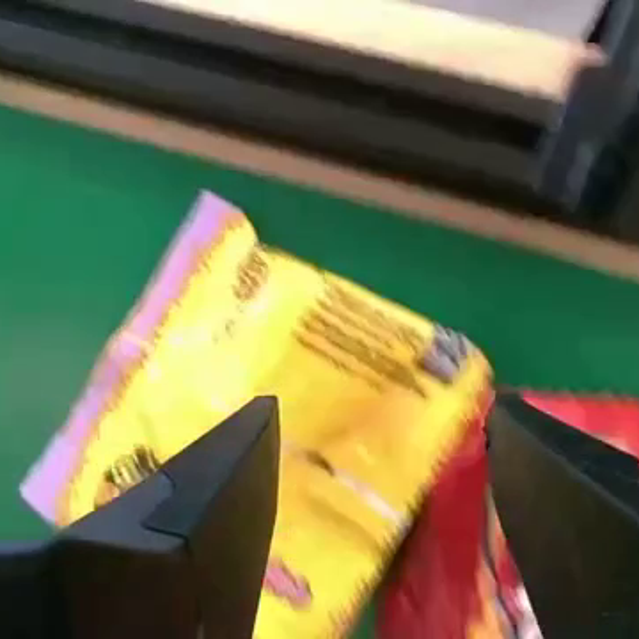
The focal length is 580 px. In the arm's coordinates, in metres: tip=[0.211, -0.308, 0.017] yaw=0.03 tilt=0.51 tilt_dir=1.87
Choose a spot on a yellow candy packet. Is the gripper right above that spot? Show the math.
Yellow candy packet: at (247, 325)
Spot straight below the gripper: (393, 415)
Gap right in the image: about -0.032 m
Gap up in the image: about 0.019 m
Image right, in the arm's axes = (cos(yaw), sin(yaw)) = (cos(0.03), sin(0.03)) = (1.000, 0.030)
Image up, in the arm's axes = (-sin(yaw), cos(yaw)) = (-0.030, 1.000)
Move = gap right * image right + gap up * image up = -0.032 * (1.000, 0.030) + 0.019 * (-0.030, 1.000) = (-0.033, 0.018) m
Target = tip + move = (0.211, -0.308) + (-0.033, 0.018) = (0.178, -0.290) m
Length of the move = sqrt((-0.033)^2 + 0.018^2) = 0.038 m
Lined up (within 0.02 m)? 0.038 >= 0.02, so no
